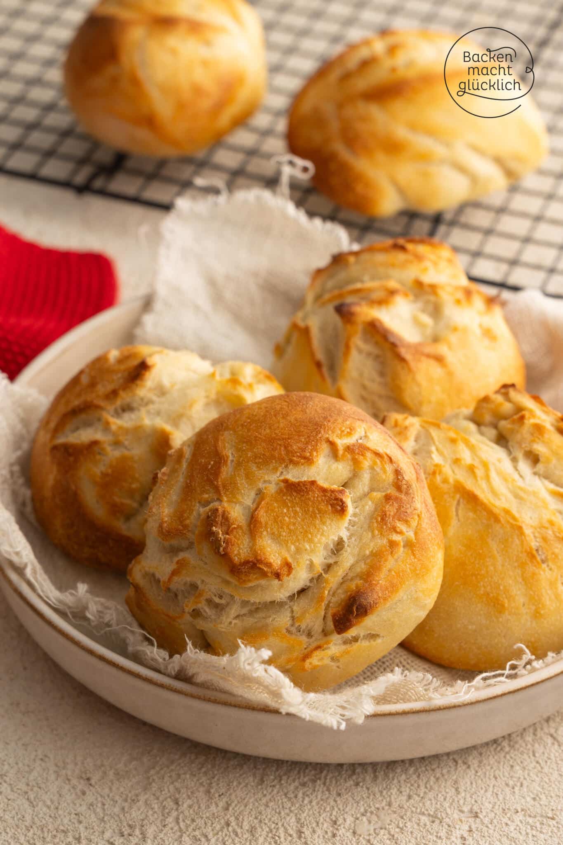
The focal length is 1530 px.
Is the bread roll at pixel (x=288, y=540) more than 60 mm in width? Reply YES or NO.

YES

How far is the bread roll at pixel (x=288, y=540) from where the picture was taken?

That's 17.5 in.

